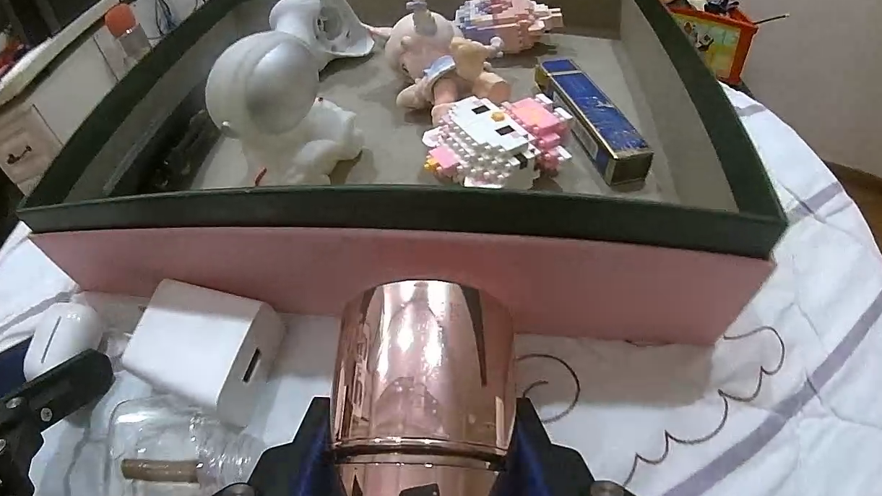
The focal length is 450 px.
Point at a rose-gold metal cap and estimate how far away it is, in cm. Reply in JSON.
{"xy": [425, 376], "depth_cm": 9.5}
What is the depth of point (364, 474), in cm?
8.8
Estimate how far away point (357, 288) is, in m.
0.13
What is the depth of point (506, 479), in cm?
9.4
